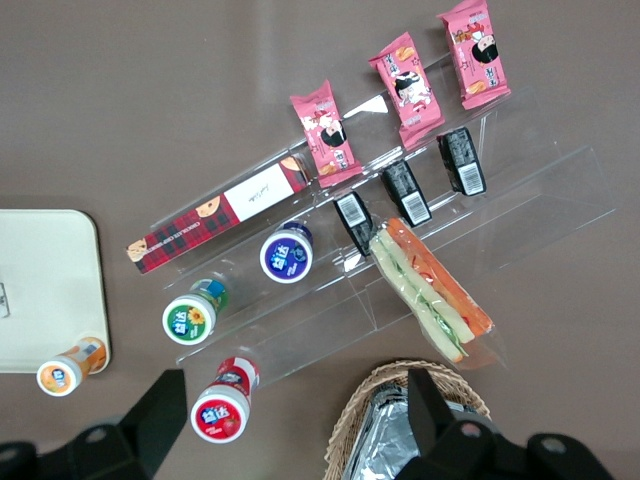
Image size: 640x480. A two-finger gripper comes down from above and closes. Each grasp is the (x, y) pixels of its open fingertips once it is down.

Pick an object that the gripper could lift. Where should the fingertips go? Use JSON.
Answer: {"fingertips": [[401, 335], [482, 280]]}

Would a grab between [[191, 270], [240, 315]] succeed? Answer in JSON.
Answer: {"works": false, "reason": "slips"}

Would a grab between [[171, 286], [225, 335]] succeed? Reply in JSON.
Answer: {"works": true}

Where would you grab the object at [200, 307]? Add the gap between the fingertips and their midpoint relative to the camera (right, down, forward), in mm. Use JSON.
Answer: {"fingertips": [[171, 290], [221, 334]], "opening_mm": 78, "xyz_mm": [-150, 85, 451]}

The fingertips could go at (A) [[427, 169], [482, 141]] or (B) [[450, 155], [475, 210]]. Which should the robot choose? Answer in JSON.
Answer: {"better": "A", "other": "finger_hits_object"}

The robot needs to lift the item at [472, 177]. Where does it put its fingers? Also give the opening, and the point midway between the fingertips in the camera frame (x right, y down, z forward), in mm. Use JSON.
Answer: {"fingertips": [[433, 173], [482, 156]], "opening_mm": 57, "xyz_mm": [152, -86, 438]}

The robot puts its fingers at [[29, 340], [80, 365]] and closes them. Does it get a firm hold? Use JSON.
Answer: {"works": false, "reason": "finger_hits_object"}

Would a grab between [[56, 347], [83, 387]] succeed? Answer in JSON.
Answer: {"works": true}

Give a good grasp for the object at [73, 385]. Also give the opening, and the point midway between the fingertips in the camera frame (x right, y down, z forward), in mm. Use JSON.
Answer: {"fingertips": [[53, 348], [88, 386]], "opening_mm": 75, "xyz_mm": [-374, 187, 563]}

